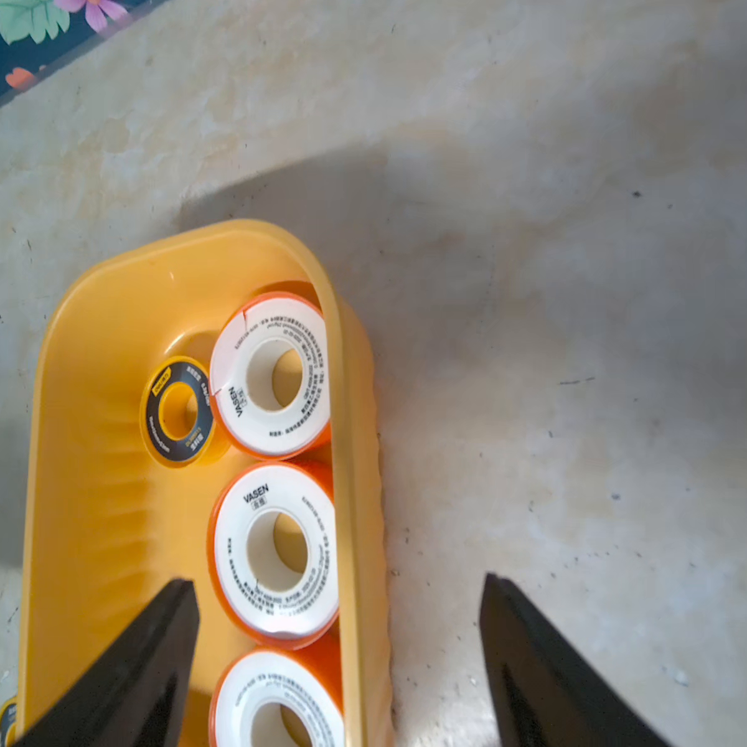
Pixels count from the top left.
Input: Camera-to-storage box @ (70, 453) range, in cm? Reply in plain English.
Output: The distance between the lens and the storage box @ (70, 453) is 21.4 centimeters.
Input: Lateral shift needed to align the end effector with the storage box @ (70, 453), in cm? Reply in plain English.
Output: The lateral offset of the storage box @ (70, 453) from the gripper fingertips is 13.0 centimeters left.
